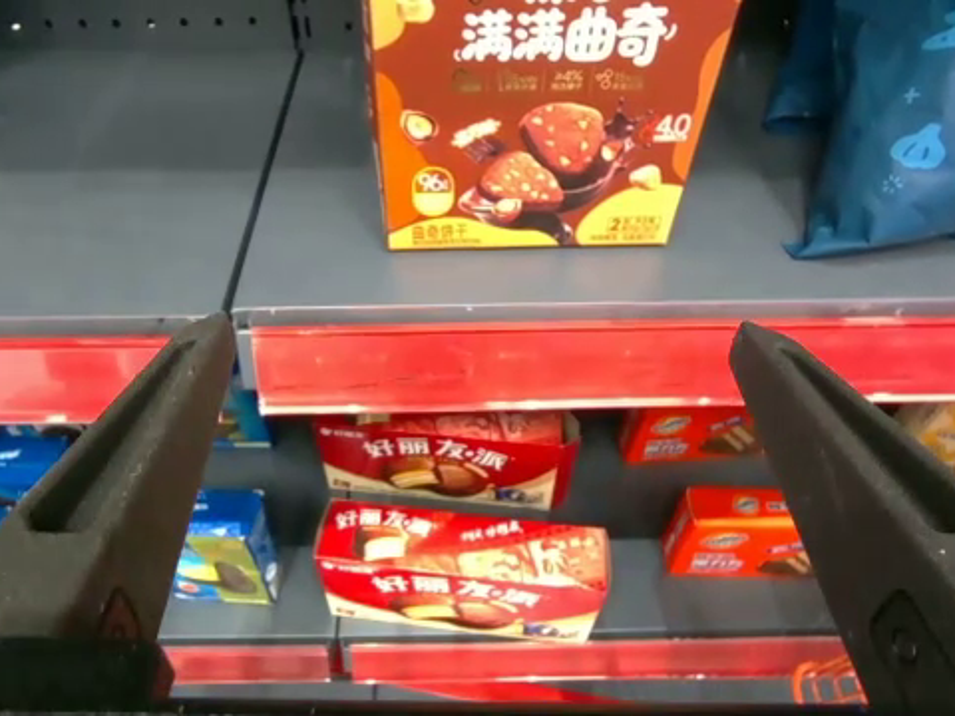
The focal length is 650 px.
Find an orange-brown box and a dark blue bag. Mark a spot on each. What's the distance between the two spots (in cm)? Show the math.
Orange-brown box: at (544, 96), depth ≈ 25.6 cm
Dark blue bag: at (954, 140), depth ≈ 26.4 cm
Offset across the image ≈ 17.0 cm
Depth offset = 26.4 - 25.6 = 0.8 cm
Straight-line distance = √(offset across the image² + depth offset²) = √(17.0² + 0.8²) = 17.0 cm
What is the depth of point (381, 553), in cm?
52.7
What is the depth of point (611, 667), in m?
0.59
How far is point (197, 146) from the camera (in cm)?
39.1
